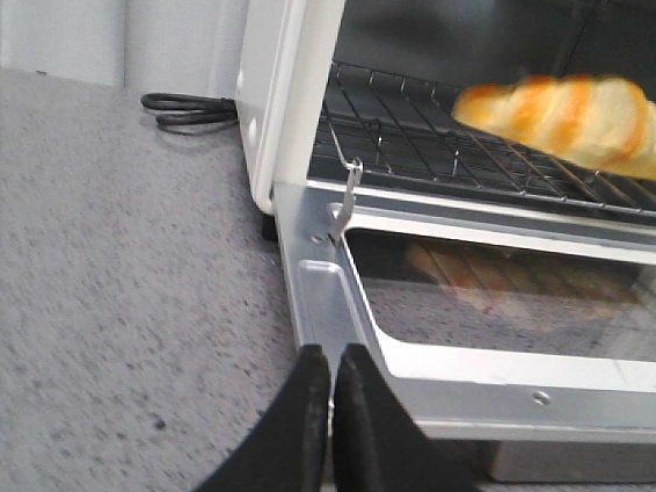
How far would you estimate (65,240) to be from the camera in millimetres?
290

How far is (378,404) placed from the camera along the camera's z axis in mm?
88

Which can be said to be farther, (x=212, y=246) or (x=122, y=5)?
(x=122, y=5)

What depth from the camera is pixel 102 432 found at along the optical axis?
19.4cm

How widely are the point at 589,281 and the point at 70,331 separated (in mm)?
300

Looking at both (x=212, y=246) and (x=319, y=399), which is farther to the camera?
(x=212, y=246)

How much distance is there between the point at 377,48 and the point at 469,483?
1.623ft

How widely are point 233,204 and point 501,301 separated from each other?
0.174 m

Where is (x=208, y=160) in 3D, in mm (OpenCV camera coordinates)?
(-90, -64, 427)

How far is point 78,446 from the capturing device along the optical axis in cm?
18.7

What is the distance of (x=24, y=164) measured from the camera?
35.8cm

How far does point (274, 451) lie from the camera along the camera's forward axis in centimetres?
7.5

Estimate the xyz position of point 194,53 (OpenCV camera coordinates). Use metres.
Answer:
(-0.130, -0.187, 0.554)

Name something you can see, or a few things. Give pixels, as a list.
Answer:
- black power cord [190,110]

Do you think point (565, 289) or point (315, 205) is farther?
point (565, 289)

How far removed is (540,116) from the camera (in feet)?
1.042

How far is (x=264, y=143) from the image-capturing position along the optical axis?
292 mm

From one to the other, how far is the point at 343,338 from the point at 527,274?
0.193m
